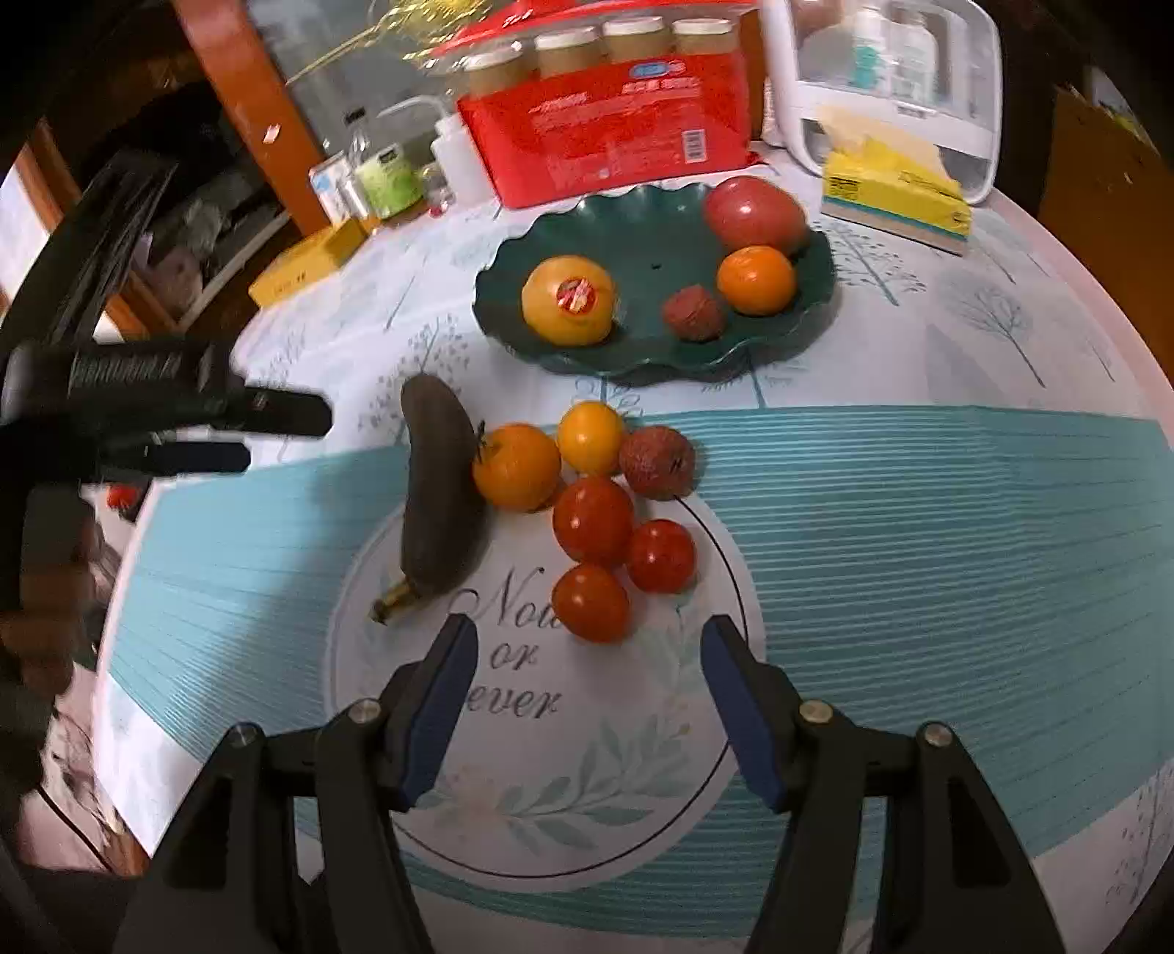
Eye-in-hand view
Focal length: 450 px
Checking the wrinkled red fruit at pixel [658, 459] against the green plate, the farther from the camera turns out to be the green plate.
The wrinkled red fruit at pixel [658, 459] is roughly 0.032 m across.
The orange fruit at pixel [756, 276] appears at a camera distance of 0.209 m.
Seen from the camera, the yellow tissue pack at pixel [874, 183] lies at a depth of 0.238 m.
